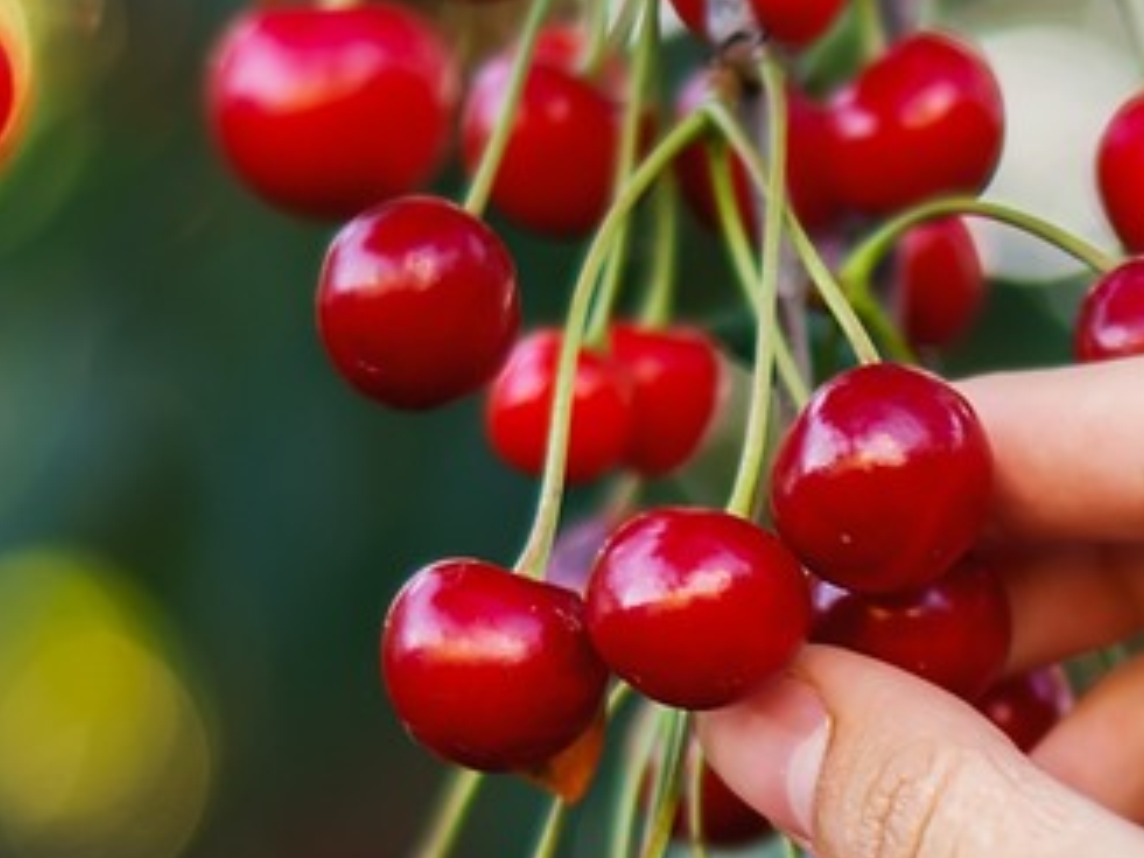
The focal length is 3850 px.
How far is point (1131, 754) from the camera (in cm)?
38.9
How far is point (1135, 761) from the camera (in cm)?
38.9
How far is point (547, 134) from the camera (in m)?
0.376
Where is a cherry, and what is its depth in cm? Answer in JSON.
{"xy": [330, 103], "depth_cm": 35.3}
